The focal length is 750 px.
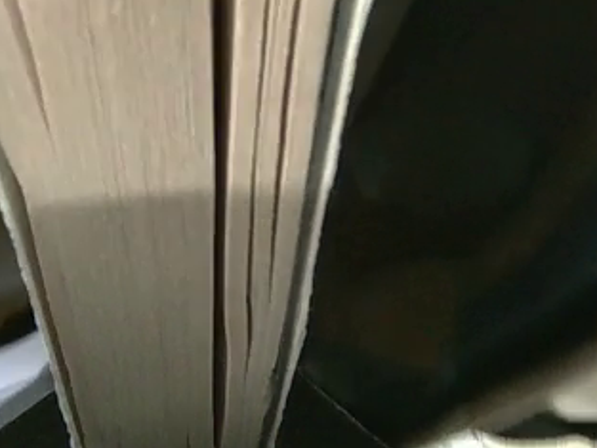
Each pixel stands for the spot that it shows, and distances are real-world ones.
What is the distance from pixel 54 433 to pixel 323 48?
0.053 metres

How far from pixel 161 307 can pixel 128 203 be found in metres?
0.010

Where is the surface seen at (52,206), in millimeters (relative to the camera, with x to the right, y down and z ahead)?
(-21, -1, 62)

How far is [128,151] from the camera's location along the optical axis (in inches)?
2.45

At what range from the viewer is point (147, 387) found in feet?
0.227

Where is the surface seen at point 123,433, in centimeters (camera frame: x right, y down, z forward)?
(-1.7, 2.0, 7.0)

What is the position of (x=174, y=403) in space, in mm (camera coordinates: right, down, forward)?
(-12, 17, 71)

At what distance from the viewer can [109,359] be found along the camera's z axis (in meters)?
0.067

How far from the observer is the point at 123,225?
65 millimetres

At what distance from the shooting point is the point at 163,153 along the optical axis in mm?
62

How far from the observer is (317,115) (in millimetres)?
62

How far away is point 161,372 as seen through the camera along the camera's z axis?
69mm

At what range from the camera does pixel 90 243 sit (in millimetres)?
65

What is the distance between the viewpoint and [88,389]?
2.66 inches
